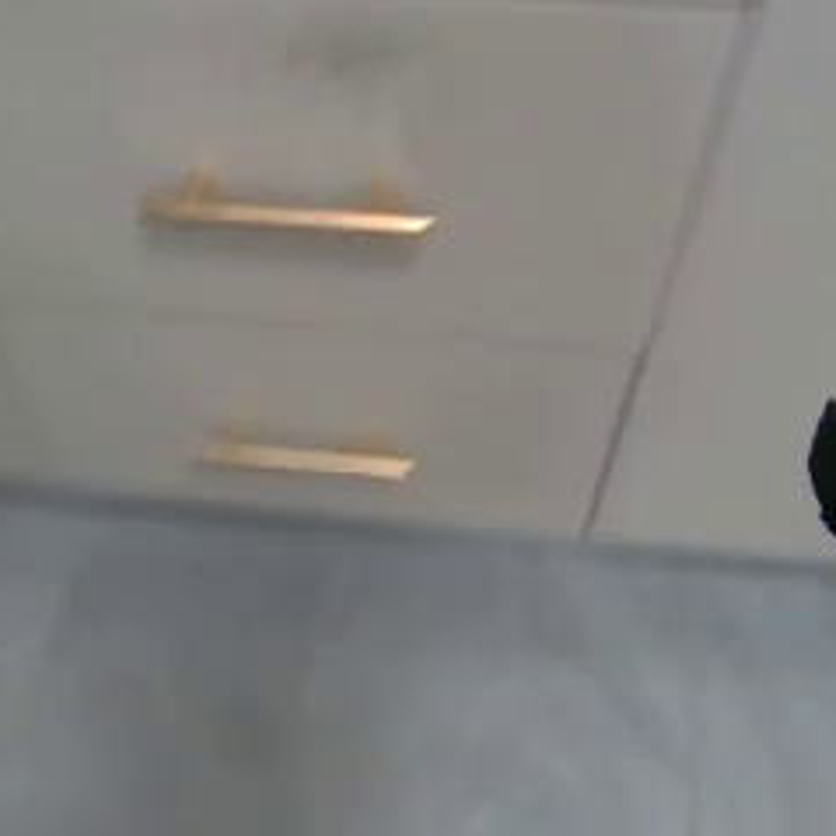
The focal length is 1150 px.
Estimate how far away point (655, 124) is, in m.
0.549
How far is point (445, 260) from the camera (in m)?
0.643
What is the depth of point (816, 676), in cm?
86.0
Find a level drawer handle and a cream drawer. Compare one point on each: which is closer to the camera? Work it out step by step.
Level drawer handle: pixel (187, 201), depth: about 62.4 cm
Cream drawer: pixel (169, 400), depth: about 78.8 cm
Depths: 62.4 < 78.8
Closer: level drawer handle
